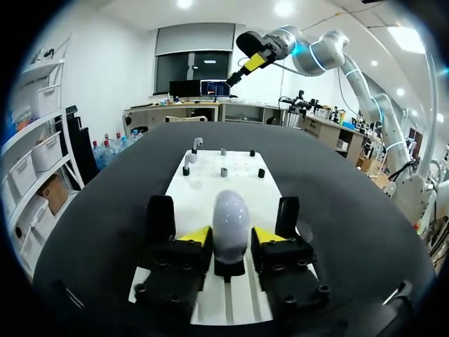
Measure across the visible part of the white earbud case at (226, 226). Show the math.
True span ~ 2.2 cm
Edges: (212, 226), (248, 228)
Apparent span = sqrt((248 - 212)**2 + (228 - 226)**2) = 36 px
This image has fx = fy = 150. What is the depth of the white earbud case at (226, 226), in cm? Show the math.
Distance = focal length * true span / apparent span = 150 * 2.2 / 36 = 9.2 cm
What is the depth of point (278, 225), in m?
0.130
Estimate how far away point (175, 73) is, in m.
2.260
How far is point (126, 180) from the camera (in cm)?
20.9
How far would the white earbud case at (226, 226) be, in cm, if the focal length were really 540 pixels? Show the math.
Distance = focal length * true span / apparent span = 540 * 2.2 / 36 = 33.0 cm
